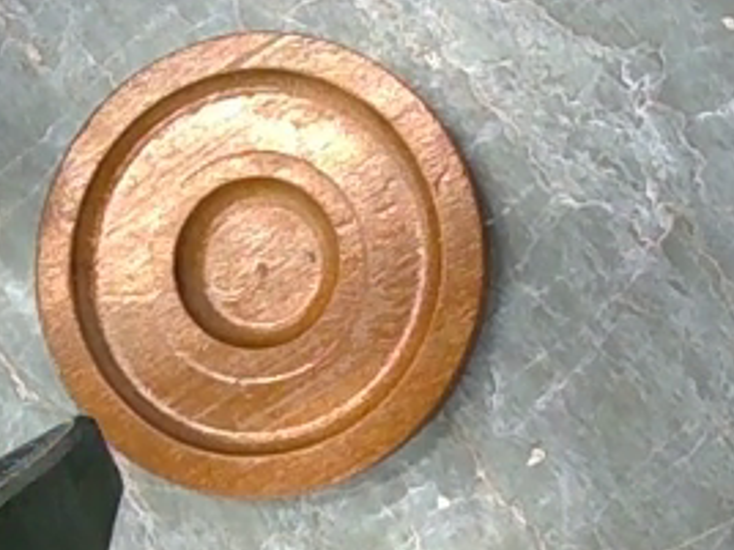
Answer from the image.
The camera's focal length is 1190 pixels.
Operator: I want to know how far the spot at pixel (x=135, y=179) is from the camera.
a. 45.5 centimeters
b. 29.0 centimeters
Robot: b. 29.0 centimeters
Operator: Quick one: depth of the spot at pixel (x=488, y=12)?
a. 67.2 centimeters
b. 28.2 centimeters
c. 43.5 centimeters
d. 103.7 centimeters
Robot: b. 28.2 centimeters
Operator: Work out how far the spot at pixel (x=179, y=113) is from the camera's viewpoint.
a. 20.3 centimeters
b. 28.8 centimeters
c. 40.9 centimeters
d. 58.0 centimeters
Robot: b. 28.8 centimeters
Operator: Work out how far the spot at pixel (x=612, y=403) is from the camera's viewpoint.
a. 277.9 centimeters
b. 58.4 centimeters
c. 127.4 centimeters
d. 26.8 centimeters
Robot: d. 26.8 centimeters
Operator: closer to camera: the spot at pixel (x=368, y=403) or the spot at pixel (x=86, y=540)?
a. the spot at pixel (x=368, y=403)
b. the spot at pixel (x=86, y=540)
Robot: b. the spot at pixel (x=86, y=540)
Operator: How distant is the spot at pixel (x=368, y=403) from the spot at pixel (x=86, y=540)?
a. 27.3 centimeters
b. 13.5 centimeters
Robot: b. 13.5 centimeters
